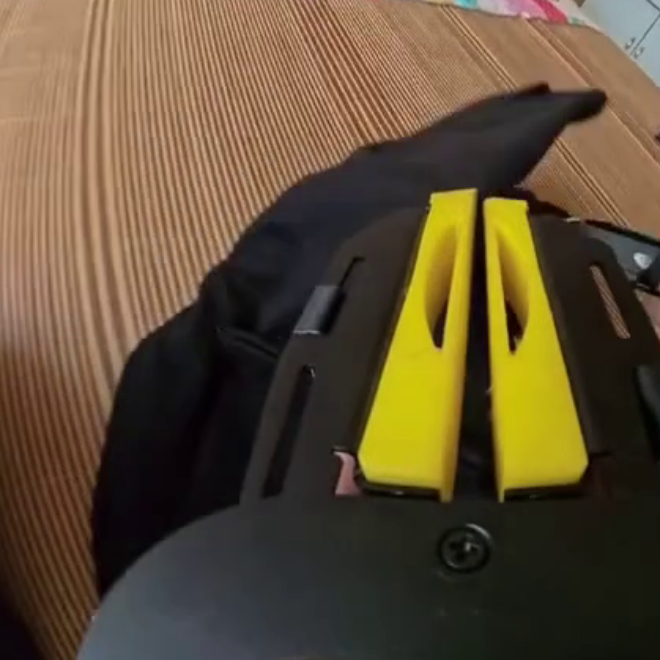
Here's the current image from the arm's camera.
Q: At what distance from the camera does the surface at 120,249 appear? Answer in a sentence.
A: The depth is 15.1 in.
Q: How far into the scene is the surface at 147,325, counting from the camera? Tell me briefly.
A: Close to 14.4 in.
Q: What's the distance to the surface at 175,270 from the camera position? Answer in a sentence.
A: It's 15.3 in away.
Q: How far back from the lens is the surface at 389,410? Tell me briefly.
A: Somewhere near 3.0 in.
